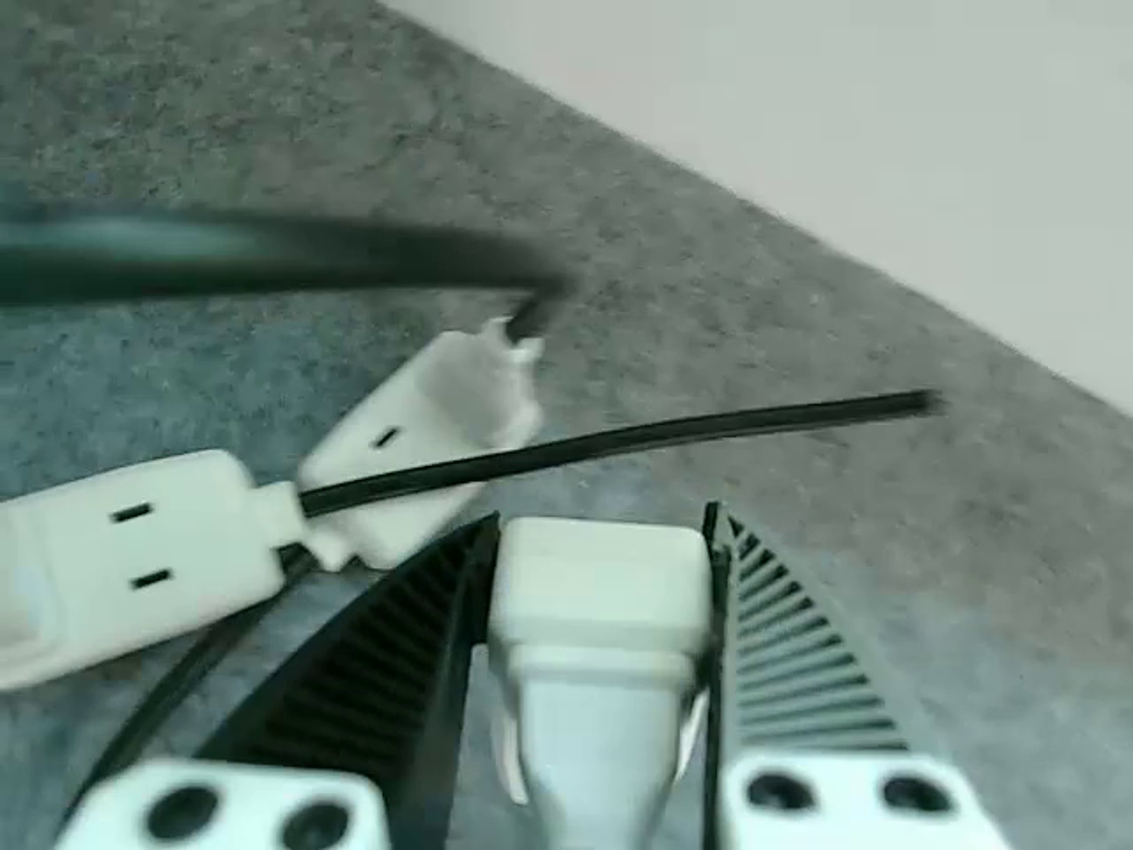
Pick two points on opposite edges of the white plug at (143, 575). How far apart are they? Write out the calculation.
True size ≈ 3.3 cm
Edge pixels: (113, 472), (162, 640)
Size in the image = √((162 − 113)² + (640 − 472)²) = 175 px
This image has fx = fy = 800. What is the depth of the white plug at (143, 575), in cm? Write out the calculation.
Depth = focal length × true size / size in the image = 800 × 3.3 / 175 = 15.1 cm
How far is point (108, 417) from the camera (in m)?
0.17
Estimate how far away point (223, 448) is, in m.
0.18
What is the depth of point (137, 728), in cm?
15.1
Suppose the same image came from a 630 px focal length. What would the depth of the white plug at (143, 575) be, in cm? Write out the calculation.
Depth = focal length × true size / size in the image = 630 × 3.3 / 175 = 11.9 cm
